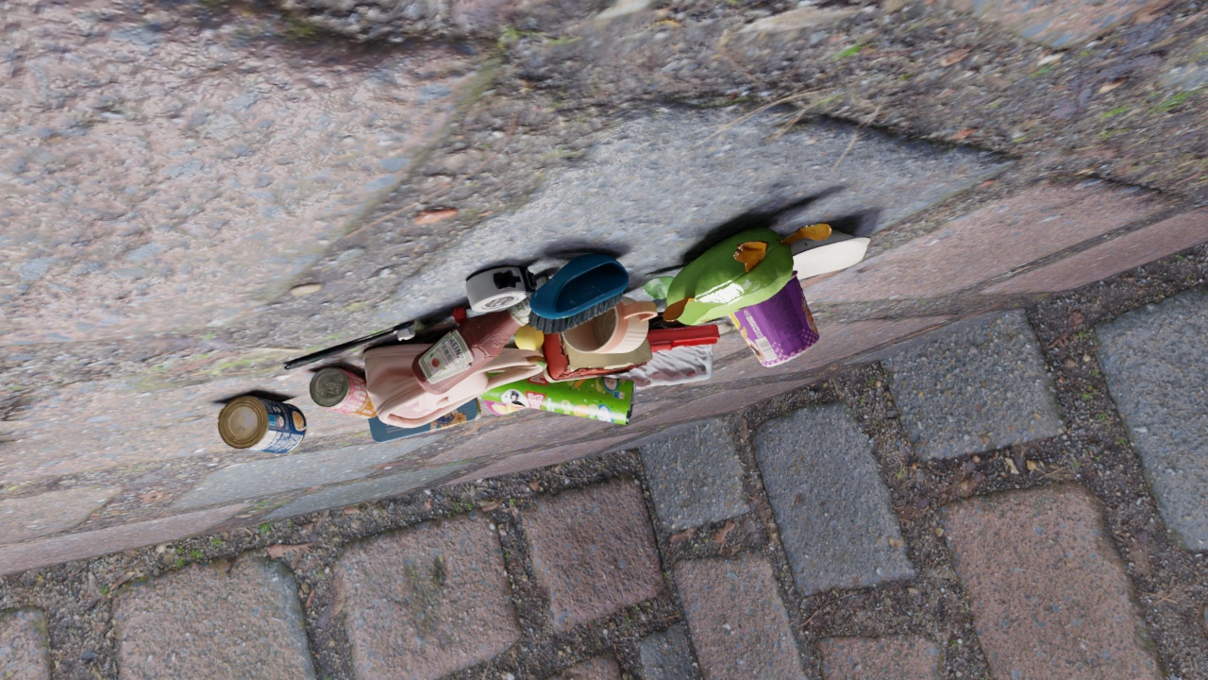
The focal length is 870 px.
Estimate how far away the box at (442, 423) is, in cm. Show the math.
Edges: (370, 431), (480, 411)
Real size across the line of sight ≈ 17.5 cm
Size in the image = √((480 - 370)² + (431 - 411)²) = 112 px
Depth = focal length × real size / size in the image = 870 × 17.5 / 112 = 135.9 cm
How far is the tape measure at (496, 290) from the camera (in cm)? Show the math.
Edges: (466, 296), (532, 279)
Real size across the line of sight ≈ 7.5 cm
Size in the image = √((532 - 466)² + (296 - 279)²) = 68 px
Depth = focal length × real size / size in the image = 870 × 7.5 / 68 = 96.0 cm
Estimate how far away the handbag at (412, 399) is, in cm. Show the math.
Edges: (366, 386), (545, 368)
Real size across the line of sight ≈ 24.6 cm
Size in the image = √((545 - 366)² + (386 - 368)²) = 180 px
Depth = focal length × real size / size in the image = 870 × 24.6 / 180 = 118.9 cm
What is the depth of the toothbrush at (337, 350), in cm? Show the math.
Edges: (283, 366), (420, 327)
Real size across the line of sight ≈ 17.6 cm
Size in the image = √((420 - 283)² + (366 - 327)²) = 142 px
Depth = focal length × real size / size in the image = 870 × 17.6 / 142 = 107.8 cm
